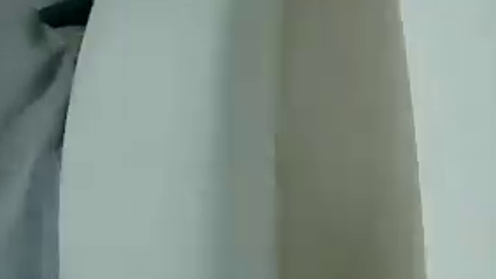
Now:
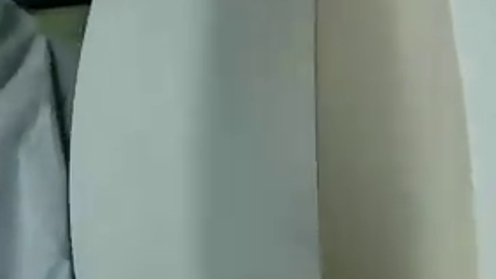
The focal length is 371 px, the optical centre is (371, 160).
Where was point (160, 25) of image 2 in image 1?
[158, 33]
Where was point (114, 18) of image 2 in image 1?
[117, 25]
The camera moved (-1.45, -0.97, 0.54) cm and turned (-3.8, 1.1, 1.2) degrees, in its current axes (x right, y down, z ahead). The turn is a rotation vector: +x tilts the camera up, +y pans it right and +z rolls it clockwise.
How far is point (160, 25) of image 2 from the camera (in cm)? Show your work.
Match in image 1: (158, 33)
Lens distortion: too large to triangulate
Estimated depth ≈ 16.3 cm
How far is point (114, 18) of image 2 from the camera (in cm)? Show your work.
Match in image 1: (117, 25)
Lens distortion: too large to triangulate
Estimated depth ≈ 16.2 cm
